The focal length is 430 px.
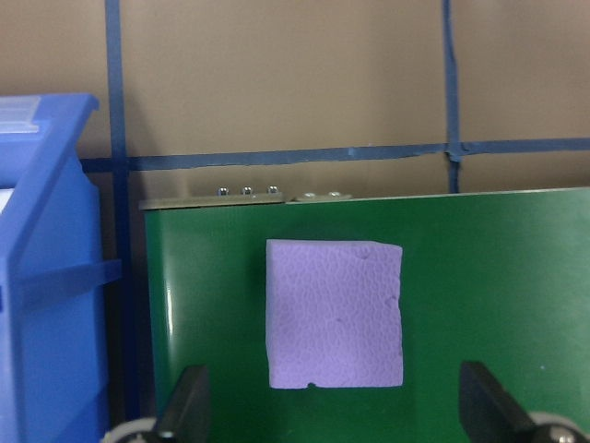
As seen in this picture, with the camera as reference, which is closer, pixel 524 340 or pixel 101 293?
pixel 524 340

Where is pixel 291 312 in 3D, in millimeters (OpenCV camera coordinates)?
(-4, 45, 214)

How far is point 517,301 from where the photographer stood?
0.24 m

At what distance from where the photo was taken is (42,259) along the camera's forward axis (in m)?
0.20

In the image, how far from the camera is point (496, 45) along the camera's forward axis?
0.31m

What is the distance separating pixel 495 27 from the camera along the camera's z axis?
0.31m

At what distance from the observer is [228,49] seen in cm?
30.0

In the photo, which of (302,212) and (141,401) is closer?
(302,212)

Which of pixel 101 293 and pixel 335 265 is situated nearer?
pixel 335 265

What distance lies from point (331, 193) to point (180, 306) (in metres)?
0.13

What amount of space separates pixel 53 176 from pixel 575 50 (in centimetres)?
35.9

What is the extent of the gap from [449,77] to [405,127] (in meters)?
0.05

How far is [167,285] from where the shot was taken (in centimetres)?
22.9

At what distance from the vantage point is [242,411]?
233 millimetres

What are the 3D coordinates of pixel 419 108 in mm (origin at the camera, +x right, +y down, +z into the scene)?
(88, -82, 310)

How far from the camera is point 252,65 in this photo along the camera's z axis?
301 mm

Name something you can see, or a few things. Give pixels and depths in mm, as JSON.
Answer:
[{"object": "purple block", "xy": [334, 314], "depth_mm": 215}]

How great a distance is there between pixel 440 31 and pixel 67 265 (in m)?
0.29
